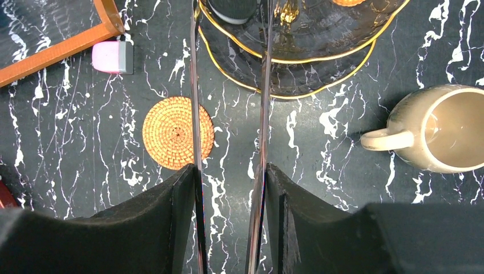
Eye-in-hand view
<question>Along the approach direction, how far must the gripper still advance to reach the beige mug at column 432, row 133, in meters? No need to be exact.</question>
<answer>About 0.13 meters</answer>
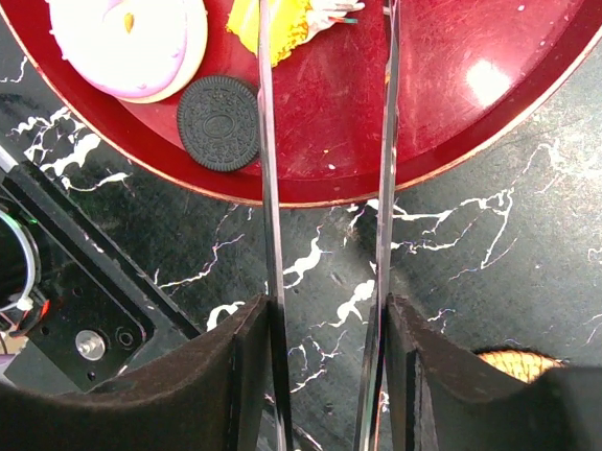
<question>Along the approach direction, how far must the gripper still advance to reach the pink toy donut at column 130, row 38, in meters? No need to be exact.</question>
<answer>About 0.12 meters</answer>
